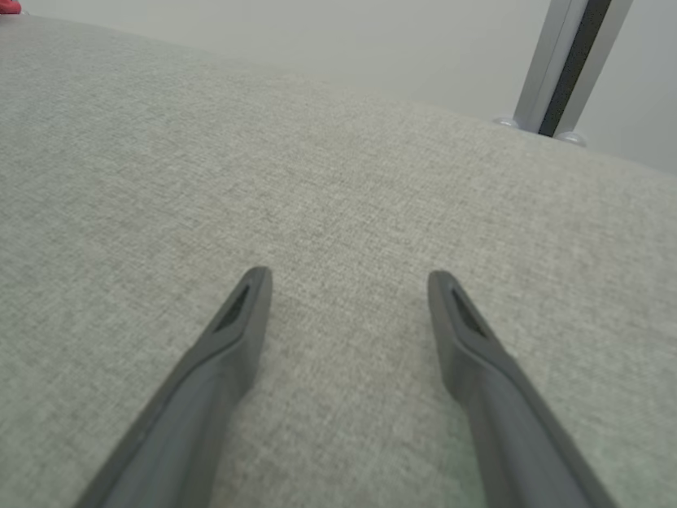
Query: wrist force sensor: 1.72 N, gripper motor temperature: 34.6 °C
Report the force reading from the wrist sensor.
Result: The wrist force sensor reads 1.72 N.
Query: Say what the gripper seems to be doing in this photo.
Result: hovering open, holding nothing
Query: What is the depth value of the surface at [425, 426], in inches? Answer in JSON.
Result: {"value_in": 3.3}
Query: Say which is more distant from the camera: the surface at [495, 357] or the metal post seen at [564, 41]. Answer in JSON.
Result: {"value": "metal post seen at [564, 41]"}
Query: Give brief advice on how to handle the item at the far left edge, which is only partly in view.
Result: bring it fully into view first
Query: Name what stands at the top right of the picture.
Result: a metal post with a dark stripe
